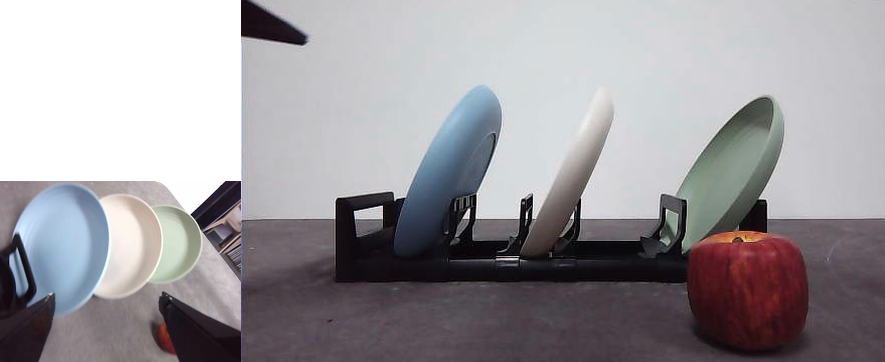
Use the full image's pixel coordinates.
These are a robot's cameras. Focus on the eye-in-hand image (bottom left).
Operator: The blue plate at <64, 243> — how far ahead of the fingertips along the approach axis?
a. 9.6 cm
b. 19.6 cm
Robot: b
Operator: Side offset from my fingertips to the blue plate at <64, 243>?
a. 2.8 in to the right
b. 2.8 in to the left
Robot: b
